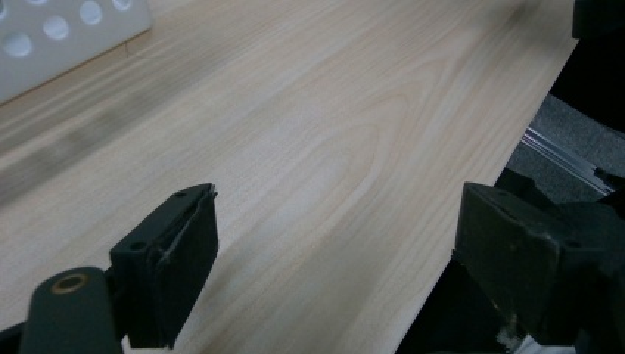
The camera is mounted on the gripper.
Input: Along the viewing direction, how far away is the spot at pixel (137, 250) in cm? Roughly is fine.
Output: 6 cm
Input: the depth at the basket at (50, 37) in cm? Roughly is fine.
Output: 13 cm
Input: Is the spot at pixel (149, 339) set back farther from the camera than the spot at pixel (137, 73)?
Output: no
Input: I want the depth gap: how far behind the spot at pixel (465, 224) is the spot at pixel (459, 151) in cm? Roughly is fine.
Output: 7 cm
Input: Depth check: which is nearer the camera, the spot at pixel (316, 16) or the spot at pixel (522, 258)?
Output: the spot at pixel (522, 258)
